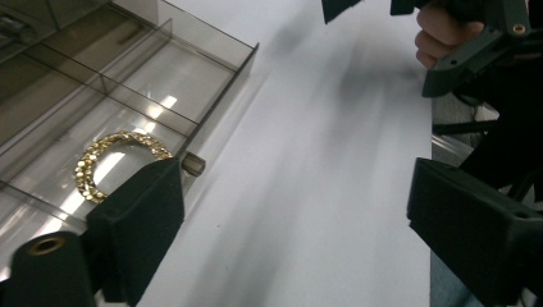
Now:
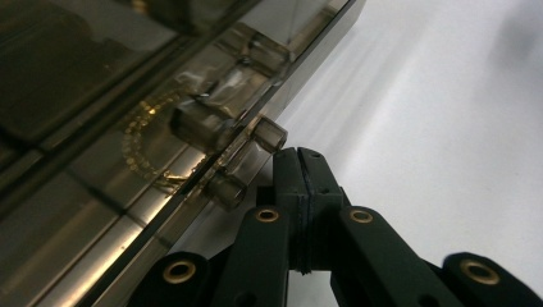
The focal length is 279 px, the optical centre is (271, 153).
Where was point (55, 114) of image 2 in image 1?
on the gripper
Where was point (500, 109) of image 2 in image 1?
[266, 80]
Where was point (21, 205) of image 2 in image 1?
on the gripper
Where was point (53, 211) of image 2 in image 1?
on the gripper
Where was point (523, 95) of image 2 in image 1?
[285, 71]
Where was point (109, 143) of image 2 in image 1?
on the gripper
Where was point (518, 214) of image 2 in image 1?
[265, 141]
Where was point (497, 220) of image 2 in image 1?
[250, 145]
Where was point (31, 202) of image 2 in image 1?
on the gripper
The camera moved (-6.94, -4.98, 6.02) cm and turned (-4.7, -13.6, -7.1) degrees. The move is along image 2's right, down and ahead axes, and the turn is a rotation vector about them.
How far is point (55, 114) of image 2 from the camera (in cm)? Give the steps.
Same point in image 1: it moves with the camera, so can't triangulate
Estimated depth ≈ 3.5 cm
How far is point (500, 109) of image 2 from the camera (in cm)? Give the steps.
Same point in image 1: (266, 80)
Lens distortion: small
Without the rotation = (266, 80) rotated by (4.7, 13.6, 7.1) degrees = (345, 57)
Shift in x = 345 − 500 = -155 px
Pixels from centre = 345 − 271 = 74 px
Depth = (focal length × move right − pixels from centre × move ahead) / shift = (279 × (-6.94) − 74 × 6.02) / (-155) = (-1936.26 − 445.48) / (-155) = -2381.74 / (-155) = 15.4 cm
